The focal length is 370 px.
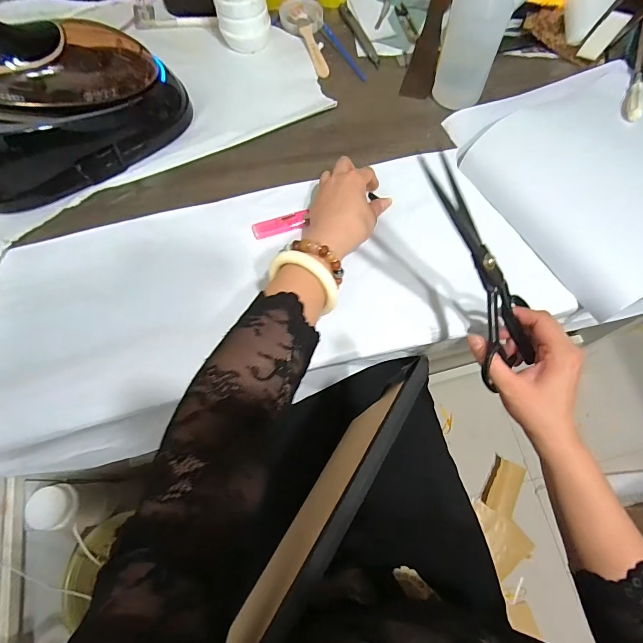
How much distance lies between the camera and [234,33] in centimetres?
60.3

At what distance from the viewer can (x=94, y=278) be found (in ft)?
1.494

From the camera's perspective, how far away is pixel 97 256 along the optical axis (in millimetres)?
468

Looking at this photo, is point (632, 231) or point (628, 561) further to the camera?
point (632, 231)

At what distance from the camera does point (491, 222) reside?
501 mm

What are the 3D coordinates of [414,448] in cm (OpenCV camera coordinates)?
(13.1, 17.8, 48.6)

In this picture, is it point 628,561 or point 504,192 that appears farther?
point 504,192

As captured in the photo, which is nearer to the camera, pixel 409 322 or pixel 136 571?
pixel 136 571

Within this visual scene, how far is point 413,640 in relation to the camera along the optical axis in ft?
0.830

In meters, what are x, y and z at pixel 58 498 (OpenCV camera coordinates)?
(-0.466, 0.320, 0.660)

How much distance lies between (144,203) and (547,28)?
0.697 metres

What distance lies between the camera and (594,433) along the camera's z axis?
1036mm

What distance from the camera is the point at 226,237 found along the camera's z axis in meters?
0.477

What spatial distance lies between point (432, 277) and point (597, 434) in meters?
0.999

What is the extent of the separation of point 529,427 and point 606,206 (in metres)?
0.389

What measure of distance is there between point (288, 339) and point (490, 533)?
983 mm

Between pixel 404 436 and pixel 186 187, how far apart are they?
1.514 ft

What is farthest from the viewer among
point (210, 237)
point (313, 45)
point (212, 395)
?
point (313, 45)

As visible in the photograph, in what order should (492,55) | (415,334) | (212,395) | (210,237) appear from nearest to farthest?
1. (212,395)
2. (415,334)
3. (210,237)
4. (492,55)

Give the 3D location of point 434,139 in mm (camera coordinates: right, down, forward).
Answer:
(171, -268, 560)

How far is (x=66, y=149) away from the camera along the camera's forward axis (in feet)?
1.777

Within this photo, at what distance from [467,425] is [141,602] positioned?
1017 millimetres

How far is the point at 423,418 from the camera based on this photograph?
0.503 metres
